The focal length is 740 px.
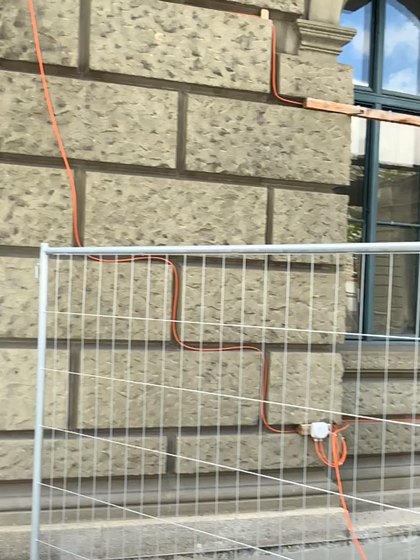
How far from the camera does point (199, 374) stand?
437cm

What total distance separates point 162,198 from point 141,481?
166 centimetres

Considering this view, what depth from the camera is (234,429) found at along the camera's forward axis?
14.5 feet

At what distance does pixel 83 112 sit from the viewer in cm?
422

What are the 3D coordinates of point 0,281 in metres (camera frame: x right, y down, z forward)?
(-1.15, 0.01, 4.08)

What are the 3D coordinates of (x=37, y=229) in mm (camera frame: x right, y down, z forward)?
(-957, -279, 4146)

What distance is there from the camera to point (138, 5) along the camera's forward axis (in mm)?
4324

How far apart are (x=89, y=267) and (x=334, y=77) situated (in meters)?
1.98

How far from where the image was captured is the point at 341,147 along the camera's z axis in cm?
470

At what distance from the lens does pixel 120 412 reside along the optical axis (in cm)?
423

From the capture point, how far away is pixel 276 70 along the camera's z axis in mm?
4562

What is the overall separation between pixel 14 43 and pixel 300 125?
1738 millimetres

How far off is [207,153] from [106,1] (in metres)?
1.02

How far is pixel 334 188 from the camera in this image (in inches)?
184

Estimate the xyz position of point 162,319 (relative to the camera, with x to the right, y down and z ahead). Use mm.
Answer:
(-279, 231, 4314)

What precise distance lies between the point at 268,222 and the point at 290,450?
56.0 inches

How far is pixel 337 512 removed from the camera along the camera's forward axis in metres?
4.56

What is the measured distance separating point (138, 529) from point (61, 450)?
0.64 meters
